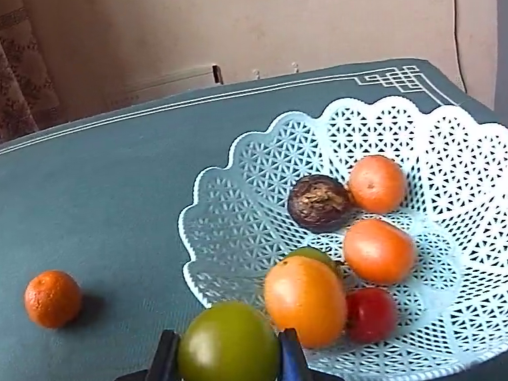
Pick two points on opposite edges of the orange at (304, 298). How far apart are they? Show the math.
True size ≈ 4.2 cm
Opposite edges: (268, 272), (343, 326)
Size in the image = √((343 - 268)² + (326 - 272)²) = 92 px
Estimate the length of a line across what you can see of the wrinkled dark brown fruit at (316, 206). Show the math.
True size ≈ 3.8 cm
Opposite edges: (303, 227), (335, 179)
Size in the image = √((335 - 303)² + (227 - 179)²) = 58 px
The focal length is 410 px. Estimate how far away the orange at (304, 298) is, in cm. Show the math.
Depth = focal length × true size / size in the image = 410 × 4.2 / 92 = 18.7 cm
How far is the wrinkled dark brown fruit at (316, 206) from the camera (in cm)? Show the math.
Depth = focal length × true size / size in the image = 410 × 3.8 / 58 = 26.9 cm
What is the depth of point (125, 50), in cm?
130.8
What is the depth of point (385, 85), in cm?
42.7
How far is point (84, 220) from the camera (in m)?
0.34
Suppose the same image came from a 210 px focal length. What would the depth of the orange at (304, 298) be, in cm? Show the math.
Depth = focal length × true size / size in the image = 210 × 4.2 / 92 = 9.6 cm
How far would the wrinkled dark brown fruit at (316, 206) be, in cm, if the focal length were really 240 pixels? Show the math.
Depth = focal length × true size / size in the image = 240 × 3.8 / 58 = 15.7 cm
